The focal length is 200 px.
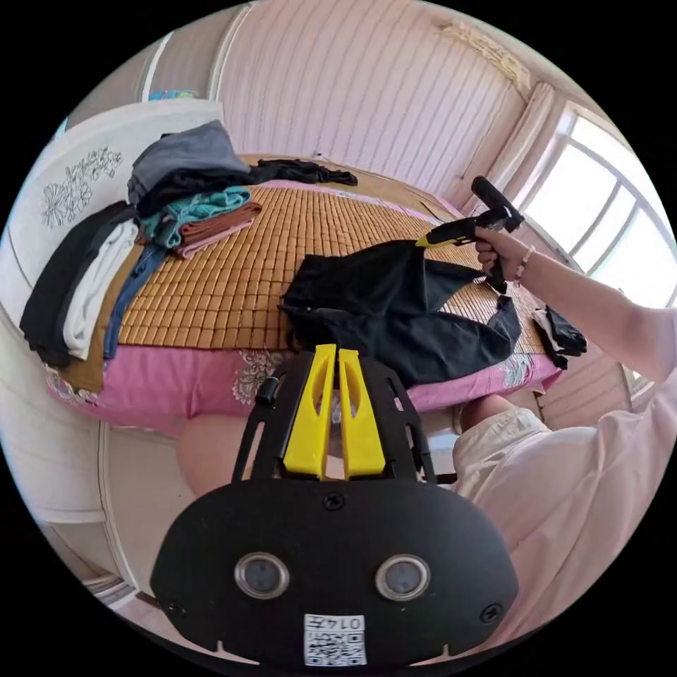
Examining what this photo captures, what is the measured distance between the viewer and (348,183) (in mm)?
1130

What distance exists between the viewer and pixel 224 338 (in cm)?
36.4

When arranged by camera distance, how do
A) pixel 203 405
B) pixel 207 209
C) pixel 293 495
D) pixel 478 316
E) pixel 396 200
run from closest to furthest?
pixel 293 495, pixel 203 405, pixel 207 209, pixel 478 316, pixel 396 200

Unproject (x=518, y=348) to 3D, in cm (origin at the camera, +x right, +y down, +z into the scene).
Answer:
(76.2, 1.6, 64.2)

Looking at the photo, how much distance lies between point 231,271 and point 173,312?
18.3cm

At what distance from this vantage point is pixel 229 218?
1.566 ft

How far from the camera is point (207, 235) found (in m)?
0.459

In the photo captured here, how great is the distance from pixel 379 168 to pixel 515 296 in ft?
6.329

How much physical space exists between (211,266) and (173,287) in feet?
0.383

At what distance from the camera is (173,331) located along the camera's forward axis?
33.2 centimetres

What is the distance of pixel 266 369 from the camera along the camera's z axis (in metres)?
0.359

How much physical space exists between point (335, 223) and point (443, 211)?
1.430 m

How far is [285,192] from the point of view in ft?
2.682

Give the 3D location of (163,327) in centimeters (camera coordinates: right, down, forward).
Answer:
(-38.8, -3.8, 33.2)

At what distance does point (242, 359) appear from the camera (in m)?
0.354

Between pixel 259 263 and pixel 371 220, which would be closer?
pixel 259 263

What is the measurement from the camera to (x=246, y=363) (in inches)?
13.88

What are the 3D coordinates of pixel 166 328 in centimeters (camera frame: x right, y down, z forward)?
(-37.8, -3.6, 33.0)

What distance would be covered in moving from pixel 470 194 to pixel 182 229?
315.5 centimetres

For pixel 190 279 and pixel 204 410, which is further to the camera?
pixel 190 279

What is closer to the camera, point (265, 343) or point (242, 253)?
point (265, 343)

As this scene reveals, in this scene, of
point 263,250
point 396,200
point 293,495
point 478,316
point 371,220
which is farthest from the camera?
point 396,200

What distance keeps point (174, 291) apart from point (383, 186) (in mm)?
1768
